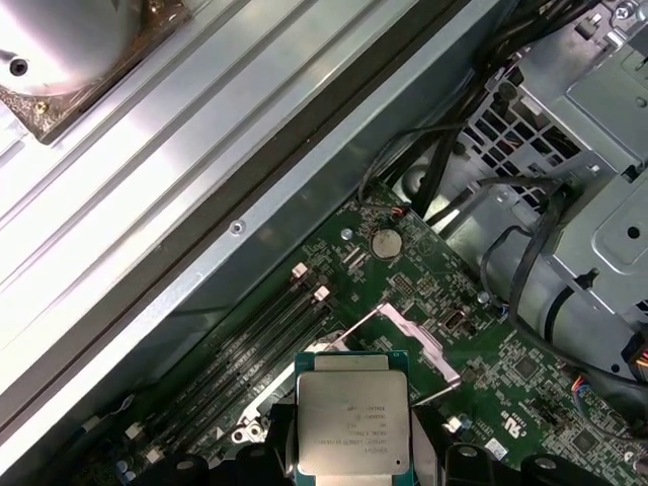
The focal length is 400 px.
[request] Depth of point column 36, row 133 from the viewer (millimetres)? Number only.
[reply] 306
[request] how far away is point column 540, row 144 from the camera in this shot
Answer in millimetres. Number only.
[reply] 224
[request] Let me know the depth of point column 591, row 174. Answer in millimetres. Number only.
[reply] 205
